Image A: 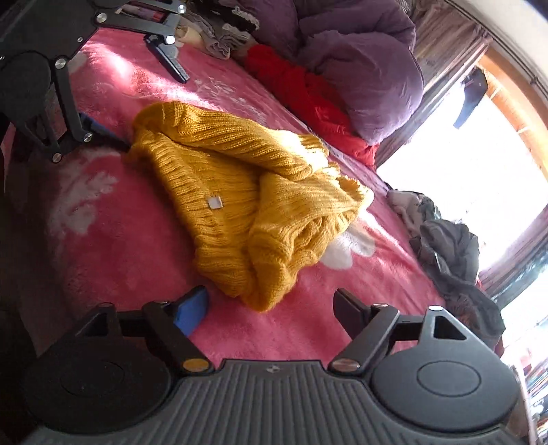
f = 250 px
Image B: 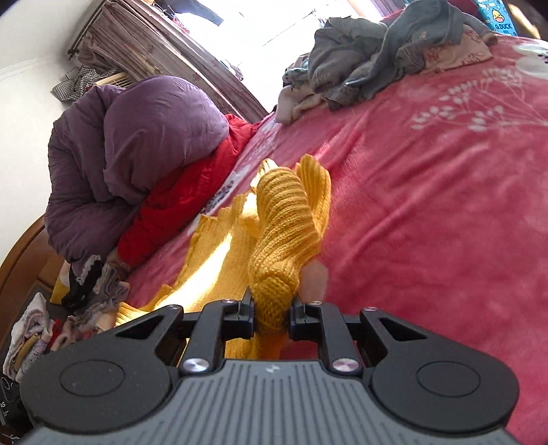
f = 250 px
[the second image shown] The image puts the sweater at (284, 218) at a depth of 13.5 centimeters.
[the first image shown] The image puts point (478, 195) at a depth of 262.4 centimeters.
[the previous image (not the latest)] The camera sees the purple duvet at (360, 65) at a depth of 62.2 centimeters.
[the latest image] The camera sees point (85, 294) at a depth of 55.3 centimeters.
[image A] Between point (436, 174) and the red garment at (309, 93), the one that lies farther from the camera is point (436, 174).
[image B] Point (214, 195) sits 71.8 centimeters from the camera.
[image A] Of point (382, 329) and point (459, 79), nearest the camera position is point (382, 329).
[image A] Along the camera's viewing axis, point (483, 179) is 256.2 centimeters out.
